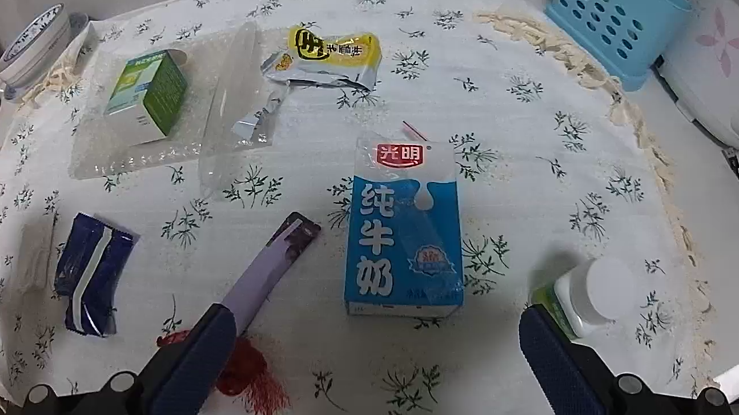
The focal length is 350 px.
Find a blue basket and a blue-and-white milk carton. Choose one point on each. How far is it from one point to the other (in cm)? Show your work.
Blue basket: pixel (624, 23), depth ≈ 27.1 cm
Blue-and-white milk carton: pixel (405, 268), depth ≈ 18.7 cm
Gap in the image plane ≈ 34.2 cm
Depth gap = 27.1 - 18.7 = 8.4 cm
Distance = √(gap in the image plane² + depth gap²) = √(34.2² + 8.4²) = 35.2 cm
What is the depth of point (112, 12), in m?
0.38
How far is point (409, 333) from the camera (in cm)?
21.1
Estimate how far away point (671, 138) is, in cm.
29.8
